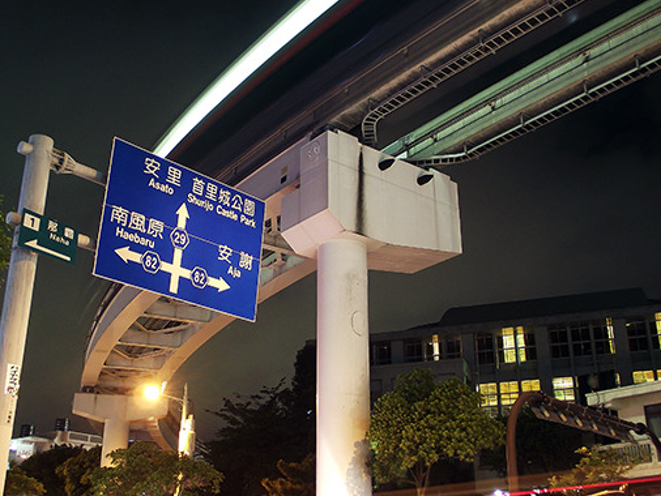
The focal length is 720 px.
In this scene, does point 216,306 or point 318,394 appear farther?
point 318,394

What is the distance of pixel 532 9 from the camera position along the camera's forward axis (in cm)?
1670

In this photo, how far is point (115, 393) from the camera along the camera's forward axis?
142ft

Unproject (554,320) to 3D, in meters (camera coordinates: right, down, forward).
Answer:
(18.63, 6.03, 59.18)

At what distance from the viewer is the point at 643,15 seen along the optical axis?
58.0ft

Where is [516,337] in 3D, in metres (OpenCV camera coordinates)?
(15.86, 7.62, 60.67)

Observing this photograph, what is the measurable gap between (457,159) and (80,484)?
4510 cm

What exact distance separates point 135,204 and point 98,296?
21.7 m

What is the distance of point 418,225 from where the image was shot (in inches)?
817

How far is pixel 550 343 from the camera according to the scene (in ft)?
194

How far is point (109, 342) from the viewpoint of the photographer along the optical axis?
32403 mm

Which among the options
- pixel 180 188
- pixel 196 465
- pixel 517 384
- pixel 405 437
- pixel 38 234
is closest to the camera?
pixel 38 234

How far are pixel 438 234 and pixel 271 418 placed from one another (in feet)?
97.2

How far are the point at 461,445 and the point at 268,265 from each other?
10680mm

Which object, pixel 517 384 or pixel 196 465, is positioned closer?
pixel 196 465

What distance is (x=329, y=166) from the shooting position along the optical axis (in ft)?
62.3

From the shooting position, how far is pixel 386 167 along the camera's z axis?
20400 millimetres

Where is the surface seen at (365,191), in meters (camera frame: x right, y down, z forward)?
(0.95, -1.55, 19.67)

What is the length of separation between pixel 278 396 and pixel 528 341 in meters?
23.3

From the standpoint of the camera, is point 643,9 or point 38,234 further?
point 643,9

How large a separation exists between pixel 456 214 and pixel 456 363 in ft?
127

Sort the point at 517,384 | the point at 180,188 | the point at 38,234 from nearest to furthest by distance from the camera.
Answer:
1. the point at 38,234
2. the point at 180,188
3. the point at 517,384

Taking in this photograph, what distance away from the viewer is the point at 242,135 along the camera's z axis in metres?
23.0
